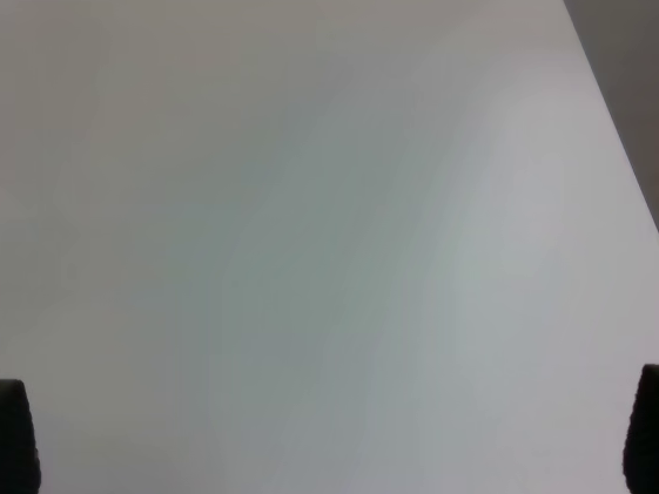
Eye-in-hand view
- Say how far the spot at (297, 338) is from the spot at (377, 113). Report lengths in cm.
= 19.8
- Estimate the true distance between the spot at (617, 405) and the spot at (174, 336). Report lengths in cm.
= 24.1
- Which is farther away in this picture, the spot at (94, 311) or the spot at (377, 113)?
= spot at (377, 113)
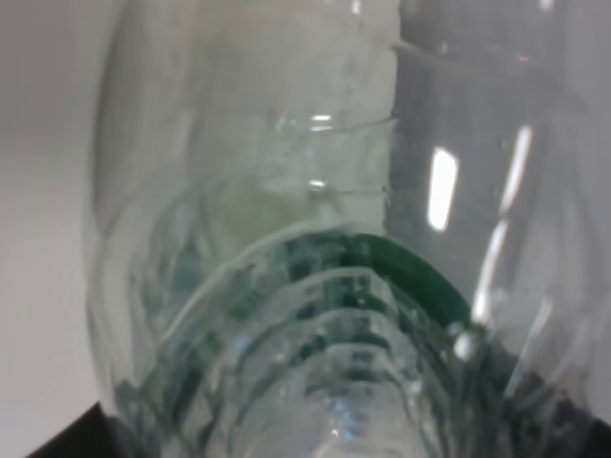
- Say how far the spot at (25, 311) is from the spot at (20, 183). Report lengths in cm.
= 4.8
- Estimate the true distance between the spot at (82, 398) and the spot at (48, 94). Report lengths in cm.
= 12.2
